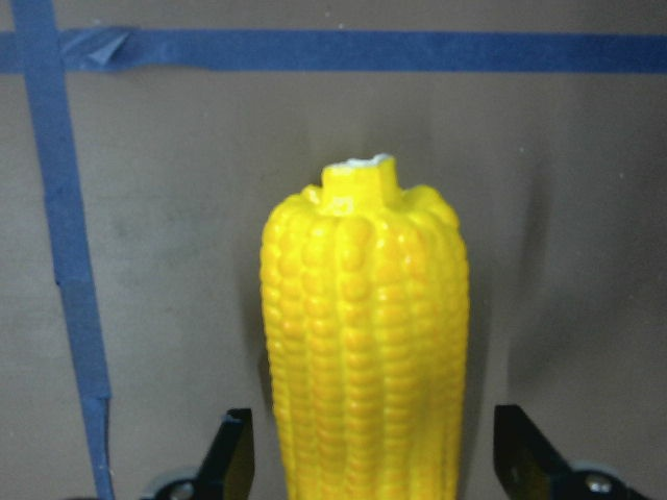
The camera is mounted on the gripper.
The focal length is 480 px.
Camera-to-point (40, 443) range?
Roughly 0.156 meters.
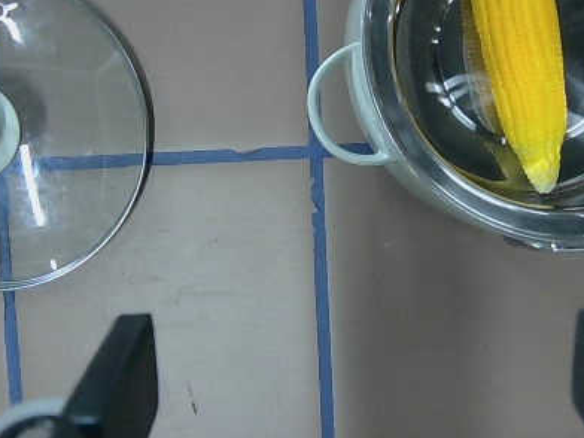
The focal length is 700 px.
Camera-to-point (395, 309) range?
Roughly 0.536 meters.
